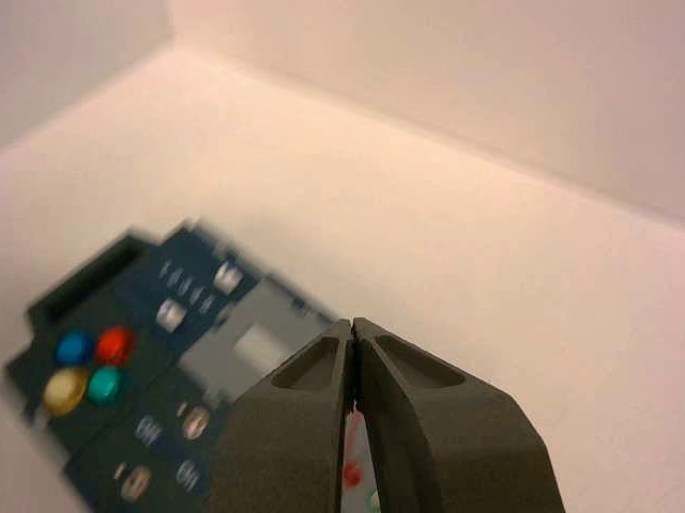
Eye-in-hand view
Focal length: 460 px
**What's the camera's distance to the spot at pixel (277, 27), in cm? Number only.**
66.8

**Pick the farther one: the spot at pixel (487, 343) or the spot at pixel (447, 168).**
spot at pixel (447, 168)

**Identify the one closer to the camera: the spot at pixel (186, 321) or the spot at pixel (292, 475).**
spot at pixel (292, 475)

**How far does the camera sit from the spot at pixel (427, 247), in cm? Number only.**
52.6

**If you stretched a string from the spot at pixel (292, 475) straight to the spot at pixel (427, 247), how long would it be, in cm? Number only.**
48.4

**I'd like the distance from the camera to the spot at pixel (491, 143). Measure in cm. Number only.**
59.7

